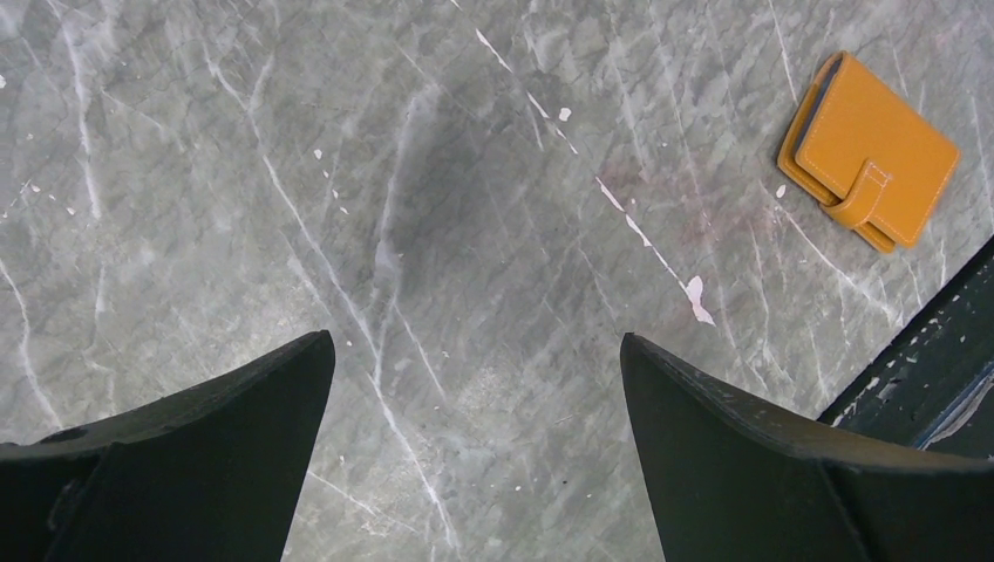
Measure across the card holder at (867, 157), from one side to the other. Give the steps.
Actual size ~ 7.7 cm
Edge pixels: (822, 208), (910, 107)
Size in the image = sqrt((910 - 822)**2 + (208 - 107)**2) = 134 px
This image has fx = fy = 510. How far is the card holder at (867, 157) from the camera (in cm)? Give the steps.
Distance = focal length * actual size / size in the image = 510 * 7.7 / 134 = 29.3 cm
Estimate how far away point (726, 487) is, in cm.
8.2
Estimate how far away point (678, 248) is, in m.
0.292
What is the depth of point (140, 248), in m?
0.234
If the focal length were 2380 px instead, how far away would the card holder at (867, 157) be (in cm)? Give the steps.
Distance = focal length * actual size / size in the image = 2380 * 7.7 / 134 = 136.8 cm
